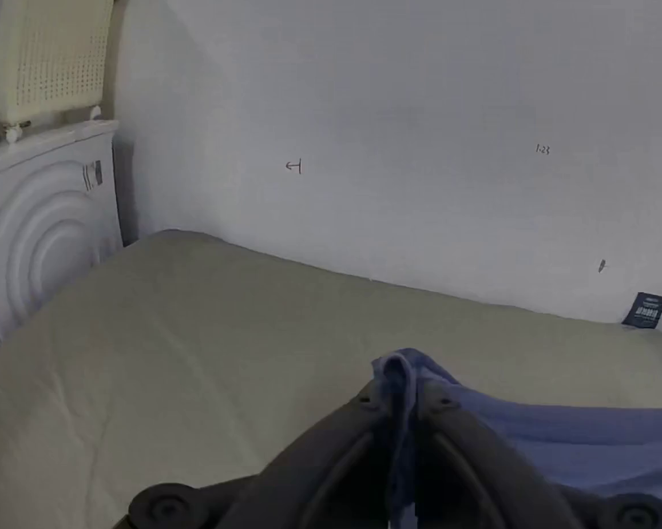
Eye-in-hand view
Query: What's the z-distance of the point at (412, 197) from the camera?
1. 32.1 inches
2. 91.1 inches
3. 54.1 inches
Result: 1.
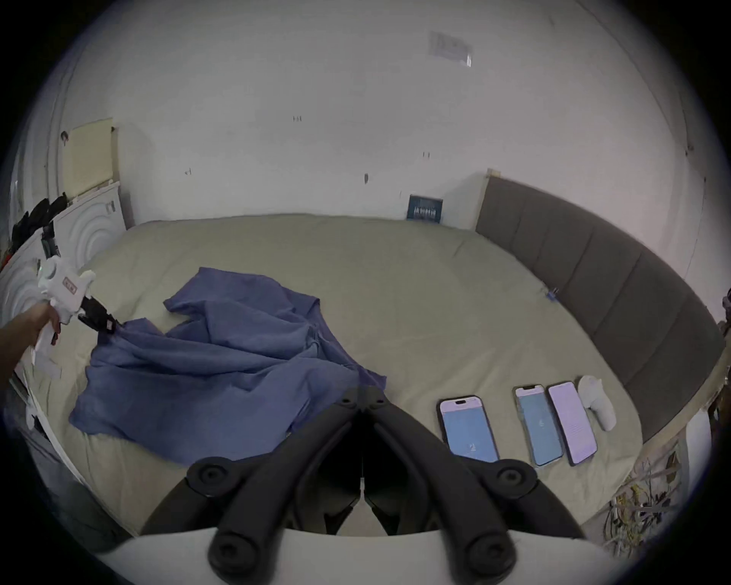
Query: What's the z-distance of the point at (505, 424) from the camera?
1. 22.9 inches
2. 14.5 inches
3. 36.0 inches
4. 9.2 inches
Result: 4.
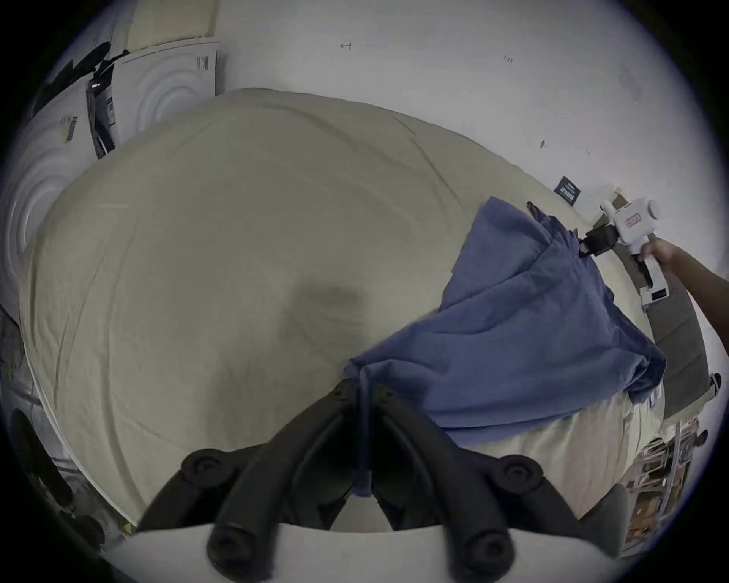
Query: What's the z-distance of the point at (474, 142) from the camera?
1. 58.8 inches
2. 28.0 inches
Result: 2.
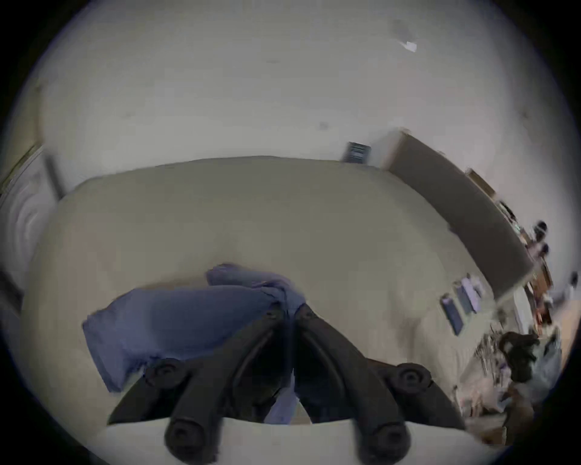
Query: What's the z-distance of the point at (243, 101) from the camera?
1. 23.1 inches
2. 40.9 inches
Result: 1.
